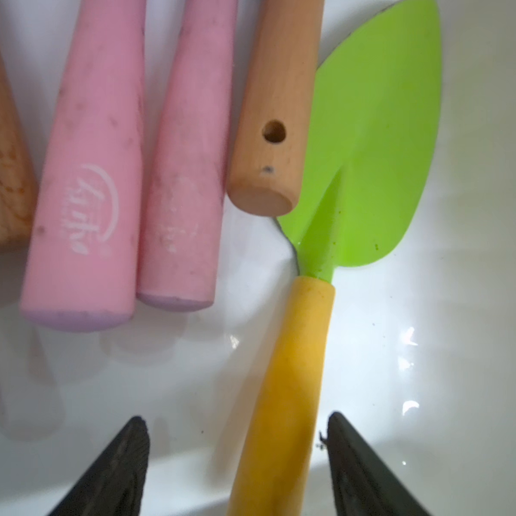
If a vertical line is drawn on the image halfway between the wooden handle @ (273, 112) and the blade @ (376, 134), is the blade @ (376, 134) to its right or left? Right
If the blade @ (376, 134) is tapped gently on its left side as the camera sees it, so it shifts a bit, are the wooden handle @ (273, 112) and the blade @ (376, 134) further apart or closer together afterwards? Further apart
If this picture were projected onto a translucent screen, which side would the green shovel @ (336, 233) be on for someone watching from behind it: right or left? Left
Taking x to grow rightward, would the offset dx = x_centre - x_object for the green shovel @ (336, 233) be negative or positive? Negative
